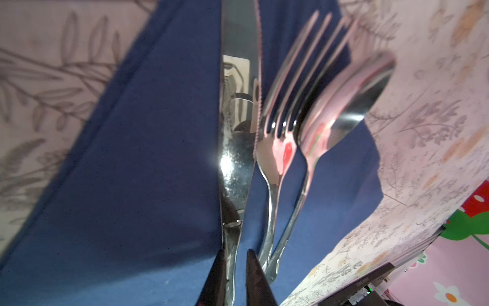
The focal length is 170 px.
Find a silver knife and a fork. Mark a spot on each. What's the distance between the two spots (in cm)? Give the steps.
Silver knife: at (233, 72), depth: about 5.5 cm
Fork: at (275, 142), depth: about 7.4 cm
Offset across the image: about 2.6 cm
Depth offset = 7.4 - 5.5 = 1.9 cm
Total distance = sqrt(offset across the image^2 + depth offset^2) = sqrt(2.6^2 + 1.9^2) = 3.2 cm
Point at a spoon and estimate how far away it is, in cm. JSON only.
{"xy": [342, 105], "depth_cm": 6.4}
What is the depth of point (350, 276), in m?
0.273
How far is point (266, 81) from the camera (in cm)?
6.1
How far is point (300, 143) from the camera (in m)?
0.078
